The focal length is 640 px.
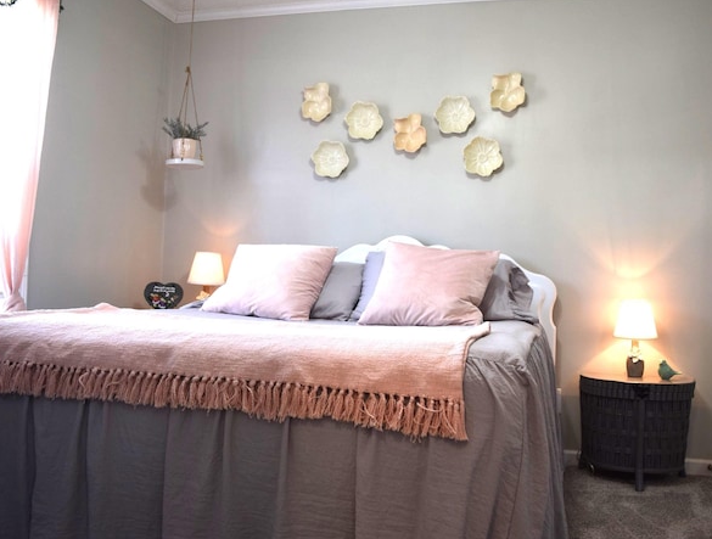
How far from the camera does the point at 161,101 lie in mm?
4063

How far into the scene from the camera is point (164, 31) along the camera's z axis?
4.10 metres

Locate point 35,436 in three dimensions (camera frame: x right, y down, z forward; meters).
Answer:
(-0.96, 0.50, 1.94)

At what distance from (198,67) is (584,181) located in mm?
2485

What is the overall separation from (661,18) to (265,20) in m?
2.29

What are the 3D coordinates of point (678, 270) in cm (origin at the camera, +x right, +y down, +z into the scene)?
(169, 1, 331)

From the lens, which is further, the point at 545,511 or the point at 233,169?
the point at 233,169

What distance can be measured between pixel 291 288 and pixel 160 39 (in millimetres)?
2105

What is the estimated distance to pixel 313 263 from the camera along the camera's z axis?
3.13m

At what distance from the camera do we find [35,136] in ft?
9.85

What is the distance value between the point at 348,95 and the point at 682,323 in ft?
7.40

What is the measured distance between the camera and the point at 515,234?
3522 millimetres

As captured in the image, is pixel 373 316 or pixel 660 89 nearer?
pixel 373 316

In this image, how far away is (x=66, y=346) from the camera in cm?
194

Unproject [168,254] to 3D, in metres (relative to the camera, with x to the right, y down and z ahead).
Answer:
(-1.20, -0.09, 4.12)

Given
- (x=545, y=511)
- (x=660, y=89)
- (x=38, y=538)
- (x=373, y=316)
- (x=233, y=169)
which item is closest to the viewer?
(x=545, y=511)

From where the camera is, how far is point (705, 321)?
3264 millimetres

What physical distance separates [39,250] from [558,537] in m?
2.64

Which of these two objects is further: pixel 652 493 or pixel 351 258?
pixel 351 258

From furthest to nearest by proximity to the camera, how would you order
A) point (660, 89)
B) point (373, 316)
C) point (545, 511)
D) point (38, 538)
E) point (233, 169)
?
point (233, 169) > point (660, 89) > point (373, 316) > point (38, 538) > point (545, 511)

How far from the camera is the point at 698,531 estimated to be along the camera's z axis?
242 cm

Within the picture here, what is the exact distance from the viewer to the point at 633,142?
133 inches

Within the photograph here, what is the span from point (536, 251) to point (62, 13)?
2736 mm
